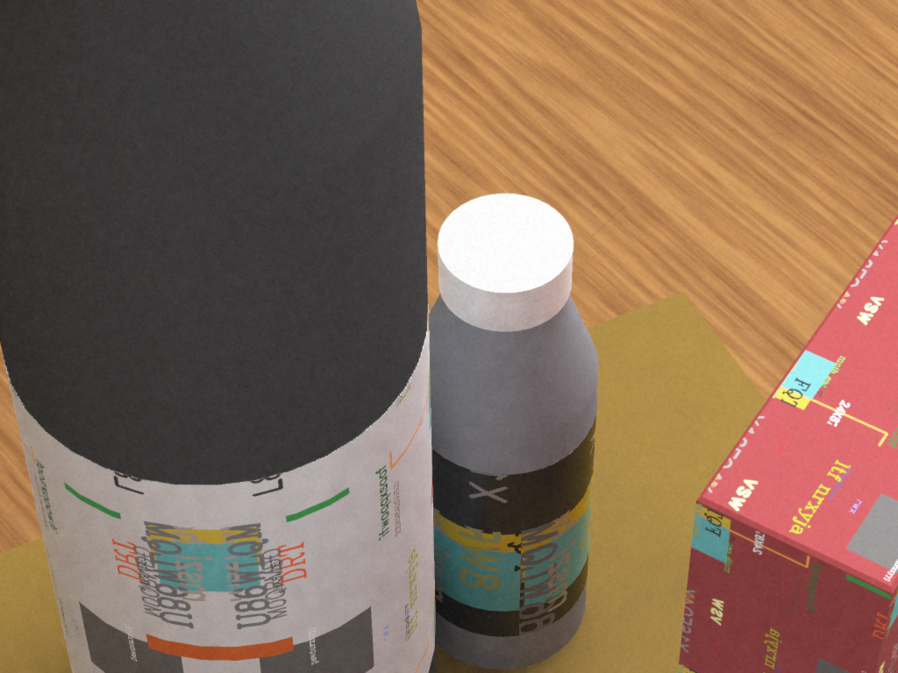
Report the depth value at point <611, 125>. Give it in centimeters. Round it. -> 164 centimeters.
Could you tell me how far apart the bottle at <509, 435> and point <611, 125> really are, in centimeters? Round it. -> 108 centimeters.
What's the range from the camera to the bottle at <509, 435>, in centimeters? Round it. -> 58 centimeters.
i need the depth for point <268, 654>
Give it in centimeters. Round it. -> 54 centimeters.
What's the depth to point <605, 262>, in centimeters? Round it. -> 156 centimeters.
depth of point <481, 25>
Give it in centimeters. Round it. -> 170 centimeters.
